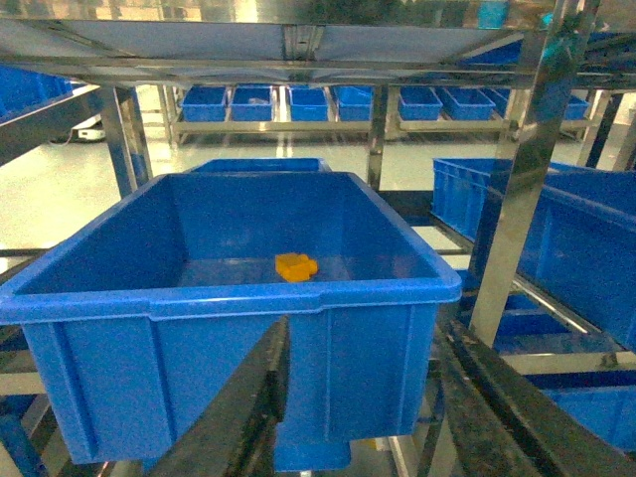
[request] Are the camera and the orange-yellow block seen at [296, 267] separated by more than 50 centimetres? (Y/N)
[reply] Y.
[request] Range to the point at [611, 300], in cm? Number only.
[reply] 54.3
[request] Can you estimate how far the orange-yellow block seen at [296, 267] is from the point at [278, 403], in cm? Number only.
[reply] 58.9
